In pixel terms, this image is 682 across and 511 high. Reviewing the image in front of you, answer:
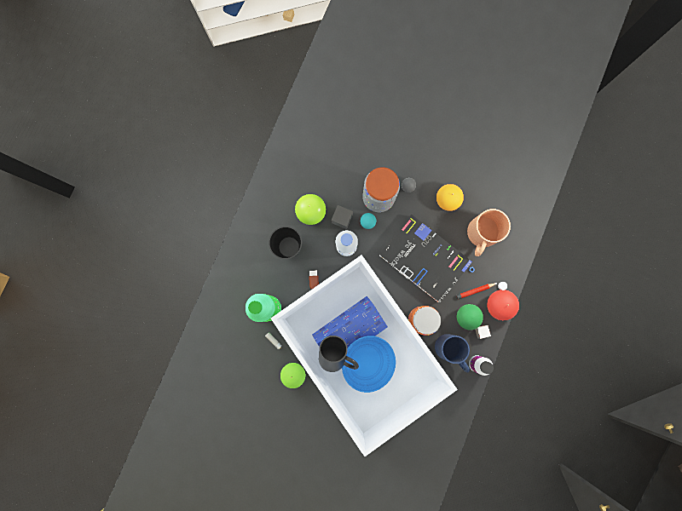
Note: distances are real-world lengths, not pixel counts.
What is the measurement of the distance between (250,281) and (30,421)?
151.0 cm

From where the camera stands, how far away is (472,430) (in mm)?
2183

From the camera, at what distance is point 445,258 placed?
1355 mm

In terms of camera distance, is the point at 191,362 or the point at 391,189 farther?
the point at 191,362

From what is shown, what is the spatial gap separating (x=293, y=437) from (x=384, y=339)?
347mm

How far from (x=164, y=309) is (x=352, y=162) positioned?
126.2 cm

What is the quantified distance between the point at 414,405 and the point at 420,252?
0.390m

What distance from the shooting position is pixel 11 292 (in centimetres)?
227.1

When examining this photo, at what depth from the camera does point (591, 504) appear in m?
1.949

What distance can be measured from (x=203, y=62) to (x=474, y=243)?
5.432ft

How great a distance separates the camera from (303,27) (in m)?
2.395

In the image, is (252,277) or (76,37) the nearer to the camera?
(252,277)

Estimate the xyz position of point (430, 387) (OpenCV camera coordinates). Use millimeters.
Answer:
(229, 338, 1311)

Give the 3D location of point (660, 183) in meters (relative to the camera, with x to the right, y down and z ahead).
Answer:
(1.424, -0.321, 2.294)

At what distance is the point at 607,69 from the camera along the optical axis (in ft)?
6.930

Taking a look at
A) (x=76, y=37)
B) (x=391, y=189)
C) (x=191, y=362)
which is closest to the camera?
(x=391, y=189)

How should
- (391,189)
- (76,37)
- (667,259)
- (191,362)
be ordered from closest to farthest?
(391,189) < (191,362) < (667,259) < (76,37)

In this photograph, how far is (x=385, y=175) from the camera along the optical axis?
1261mm

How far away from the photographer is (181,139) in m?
2.341

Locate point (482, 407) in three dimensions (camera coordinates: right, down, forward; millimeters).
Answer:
(602, 649, 2194)

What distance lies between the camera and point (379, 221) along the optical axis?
1.397 m

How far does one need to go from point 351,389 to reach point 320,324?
0.186 meters

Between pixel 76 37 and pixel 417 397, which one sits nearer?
pixel 417 397
